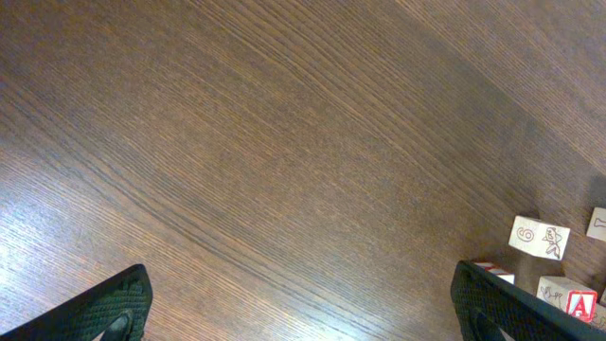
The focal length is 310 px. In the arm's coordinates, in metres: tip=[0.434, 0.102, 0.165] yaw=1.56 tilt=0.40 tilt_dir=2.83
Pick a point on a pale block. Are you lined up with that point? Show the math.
Pale block: at (540, 238)
Spot straight below the gripper: (278, 194)
Offset right in the image ≈ 0.231 m
Offset up in the image ≈ -0.036 m
Image right, in the arm's axes = (cos(yaw), sin(yaw)) = (cos(1.56), sin(1.56)) = (0.011, 1.000)
Image up, in the arm's axes = (-sin(yaw), cos(yaw)) = (-1.000, 0.011)
Move = offset right * image right + offset up * image up = 0.231 * (0.011, 1.000) + (-0.036) * (-1.000, 0.011) = (0.039, 0.231) m
New position = tip + move = (0.434, 0.102) + (0.039, 0.231) = (0.473, 0.333) m
Length of the move = sqrt(0.039^2 + 0.231^2) = 0.234 m
Lined up (within 0.02 m)? 0.234 >= 0.02, so no
